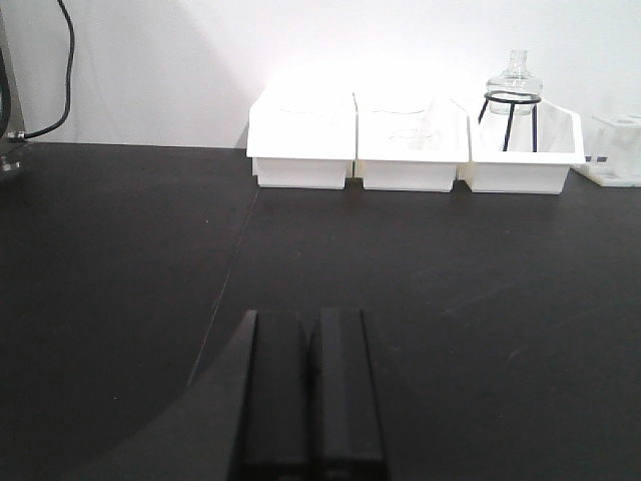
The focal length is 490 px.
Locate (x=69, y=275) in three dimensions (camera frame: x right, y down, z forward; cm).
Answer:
(-23.5, 5.3, 48.8)

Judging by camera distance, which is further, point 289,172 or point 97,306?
point 289,172

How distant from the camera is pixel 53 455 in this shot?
0.30 meters

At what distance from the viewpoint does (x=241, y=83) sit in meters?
0.87

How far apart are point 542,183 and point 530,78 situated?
150mm

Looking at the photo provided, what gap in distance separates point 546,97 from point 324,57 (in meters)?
0.39

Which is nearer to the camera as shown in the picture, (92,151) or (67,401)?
(67,401)

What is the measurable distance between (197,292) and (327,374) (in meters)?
0.39

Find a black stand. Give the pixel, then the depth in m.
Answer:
(509,125), 0.710 m

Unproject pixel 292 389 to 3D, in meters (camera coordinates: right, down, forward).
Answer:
(-0.003, 0.030, 0.088)

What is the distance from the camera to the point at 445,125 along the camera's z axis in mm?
723

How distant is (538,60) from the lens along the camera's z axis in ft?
2.75

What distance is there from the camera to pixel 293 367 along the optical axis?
3.72 inches

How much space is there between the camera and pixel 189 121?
89.6 cm

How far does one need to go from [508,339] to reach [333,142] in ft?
1.22

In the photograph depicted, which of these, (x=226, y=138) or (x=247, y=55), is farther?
(x=226, y=138)

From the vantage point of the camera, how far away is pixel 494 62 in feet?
2.76

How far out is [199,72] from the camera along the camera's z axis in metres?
0.86
